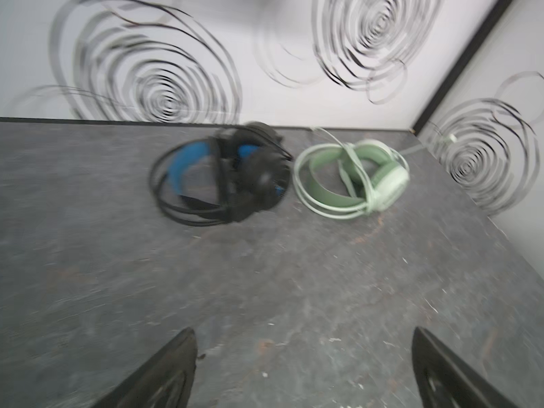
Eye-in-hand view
Prompt: If a cursor that belongs on the black headphones at column 250, row 156 sat on the mint-green headphones at column 383, row 187 instead, which way would it be off, left or right?
Response: Right.

Prompt: Someone sharing the camera's viewpoint is told to glance toward the mint-green headphones at column 383, row 187. With 12 o'clock straight ahead, should they glance nearer 9 o'clock or 3 o'clock?
Response: 3 o'clock.

